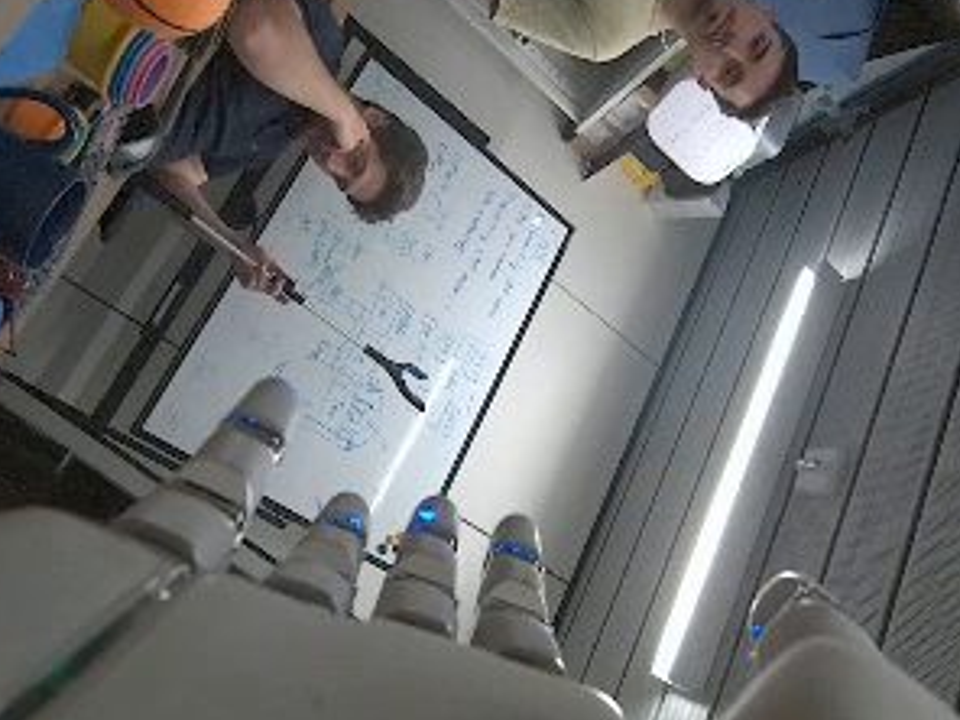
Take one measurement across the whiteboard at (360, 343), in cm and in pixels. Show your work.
Actual span ≈ 106.0 cm
Edge pixels: (270, 488), (480, 152)
Apparent span = √((480 - 270)² + (488 - 152)²) = 396 px
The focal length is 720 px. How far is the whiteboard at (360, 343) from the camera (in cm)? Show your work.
Depth = focal length · actual span / apparent span = 720 · 106.0 / 396 = 192.7 cm
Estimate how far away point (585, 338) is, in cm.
255.9
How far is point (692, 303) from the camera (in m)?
2.75
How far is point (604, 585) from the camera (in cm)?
234.6
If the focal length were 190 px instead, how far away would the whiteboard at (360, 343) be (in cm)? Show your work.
Depth = focal length · actual span / apparent span = 190 · 106.0 / 396 = 50.9 cm
